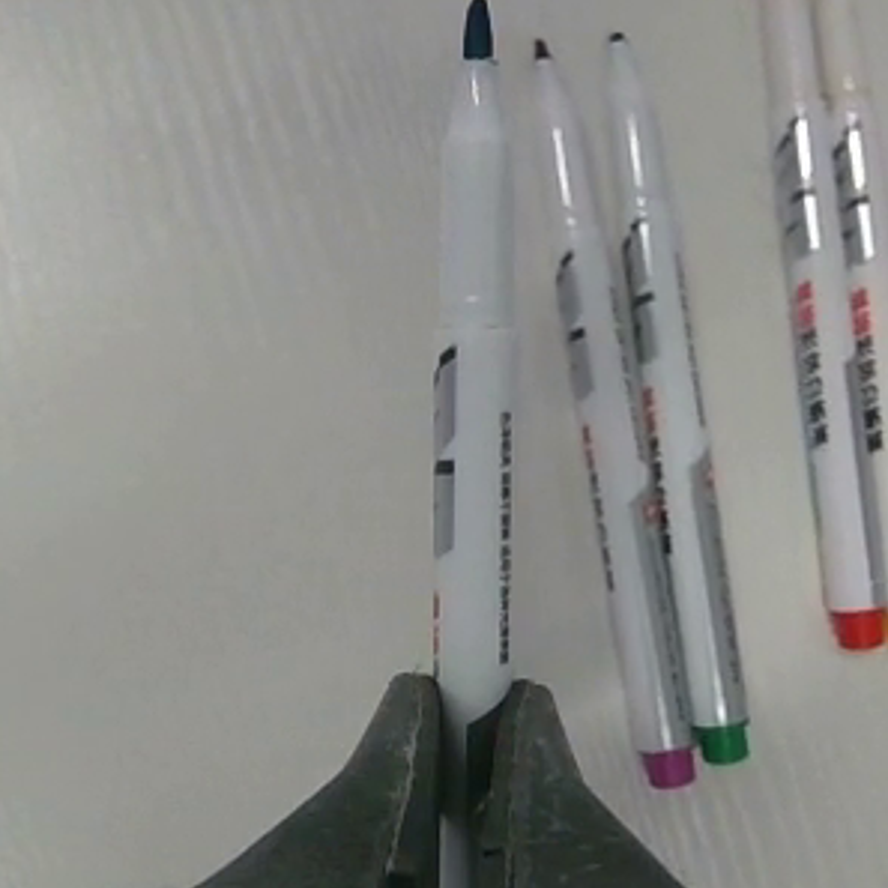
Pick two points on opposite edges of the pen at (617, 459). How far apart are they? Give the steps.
Actual size ≈ 13.0 cm
Edges: (552, 59), (672, 787)
Size in pixels = √((672 - 552)² + (787 - 59)²) = 738 px
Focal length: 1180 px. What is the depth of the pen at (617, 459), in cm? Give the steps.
Distance = focal length × actual size / size in pixels = 1180 × 13.0 / 738 = 20.8 cm
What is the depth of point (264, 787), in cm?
19.8
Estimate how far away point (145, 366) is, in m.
0.190
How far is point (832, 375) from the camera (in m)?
0.212
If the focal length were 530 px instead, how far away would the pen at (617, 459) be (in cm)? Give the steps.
Distance = focal length × actual size / size in pixels = 530 × 13.0 / 738 = 9.3 cm
